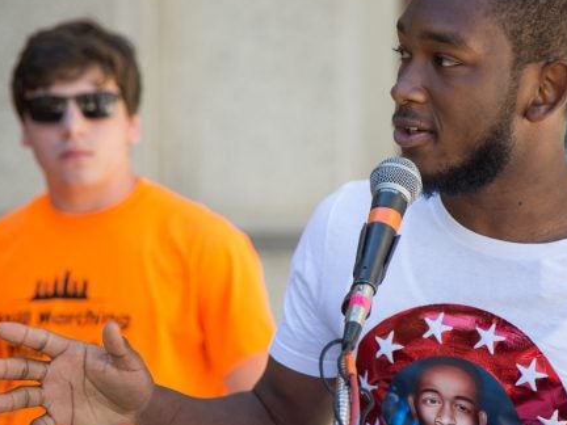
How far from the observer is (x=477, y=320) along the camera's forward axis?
241 centimetres

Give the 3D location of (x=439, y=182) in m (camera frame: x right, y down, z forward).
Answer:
(0.30, -0.06, 2.38)

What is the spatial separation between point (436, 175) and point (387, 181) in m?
0.33

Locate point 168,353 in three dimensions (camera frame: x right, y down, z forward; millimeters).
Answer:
(-331, 407, 3609)

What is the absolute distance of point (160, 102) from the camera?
569 centimetres

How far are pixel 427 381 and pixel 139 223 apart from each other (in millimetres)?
1586

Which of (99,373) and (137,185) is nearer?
(99,373)

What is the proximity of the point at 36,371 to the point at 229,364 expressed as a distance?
4.21 ft

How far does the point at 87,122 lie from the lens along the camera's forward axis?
13.0 ft

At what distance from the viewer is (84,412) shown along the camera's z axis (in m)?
2.39

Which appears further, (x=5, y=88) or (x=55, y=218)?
(x=5, y=88)

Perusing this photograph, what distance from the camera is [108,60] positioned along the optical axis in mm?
4037

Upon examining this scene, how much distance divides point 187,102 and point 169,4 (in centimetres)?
45

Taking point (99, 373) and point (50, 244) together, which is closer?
point (99, 373)

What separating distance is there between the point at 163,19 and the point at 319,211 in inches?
124

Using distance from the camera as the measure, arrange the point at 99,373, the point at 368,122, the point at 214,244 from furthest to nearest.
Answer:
the point at 368,122
the point at 214,244
the point at 99,373

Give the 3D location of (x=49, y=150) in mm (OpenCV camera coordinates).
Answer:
(-743, -198, 3981)

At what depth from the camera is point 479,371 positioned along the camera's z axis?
7.88 feet

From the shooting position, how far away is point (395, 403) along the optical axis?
97.2 inches

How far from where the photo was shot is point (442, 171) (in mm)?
2378

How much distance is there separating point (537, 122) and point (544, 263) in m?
0.29

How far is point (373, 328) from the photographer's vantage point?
249 centimetres

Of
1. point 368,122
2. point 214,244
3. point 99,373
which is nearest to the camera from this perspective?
point 99,373
